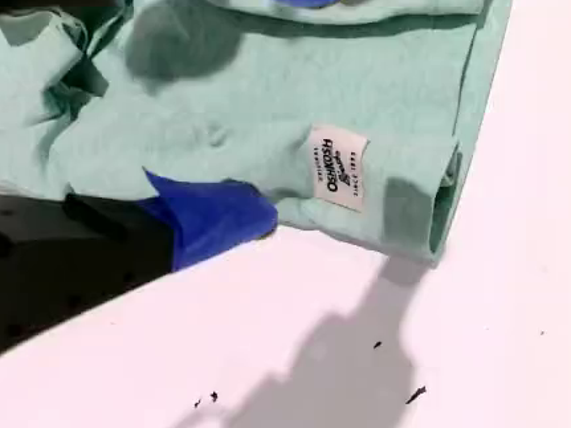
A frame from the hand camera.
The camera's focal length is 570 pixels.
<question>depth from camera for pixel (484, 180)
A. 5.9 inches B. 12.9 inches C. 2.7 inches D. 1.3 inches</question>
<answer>A</answer>
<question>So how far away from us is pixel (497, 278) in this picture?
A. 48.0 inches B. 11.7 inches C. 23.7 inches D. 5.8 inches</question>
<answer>D</answer>
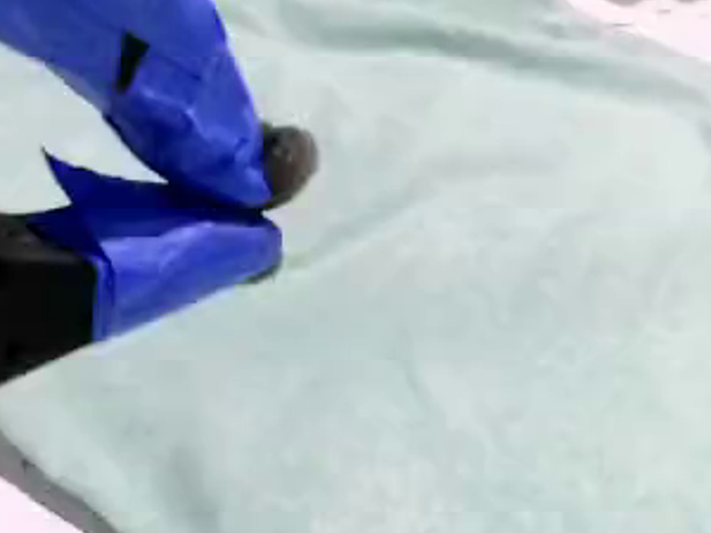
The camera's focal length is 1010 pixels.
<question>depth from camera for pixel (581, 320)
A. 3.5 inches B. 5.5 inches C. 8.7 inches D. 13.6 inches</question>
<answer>C</answer>
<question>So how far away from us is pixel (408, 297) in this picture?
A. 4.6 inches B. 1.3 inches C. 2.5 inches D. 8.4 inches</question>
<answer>D</answer>
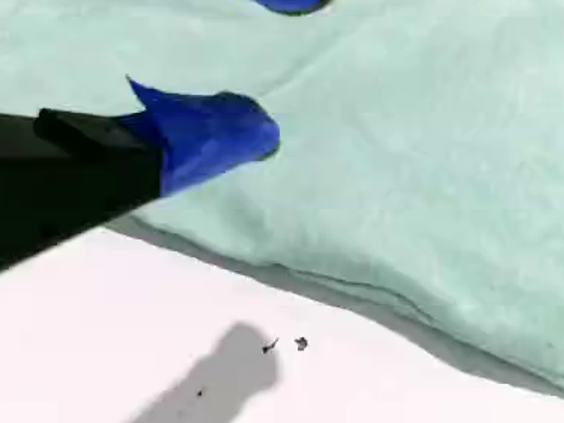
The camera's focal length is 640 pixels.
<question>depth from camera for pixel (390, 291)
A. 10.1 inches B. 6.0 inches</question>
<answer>B</answer>
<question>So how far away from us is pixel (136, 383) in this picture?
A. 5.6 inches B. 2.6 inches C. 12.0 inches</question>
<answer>A</answer>
